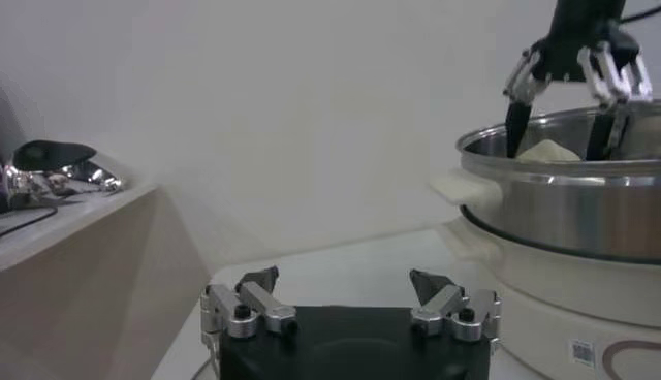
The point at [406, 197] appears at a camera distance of 26.6 inches.
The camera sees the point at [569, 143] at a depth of 17.3 inches.
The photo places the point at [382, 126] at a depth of 25.0 inches.
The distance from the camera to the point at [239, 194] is 26.5 inches.
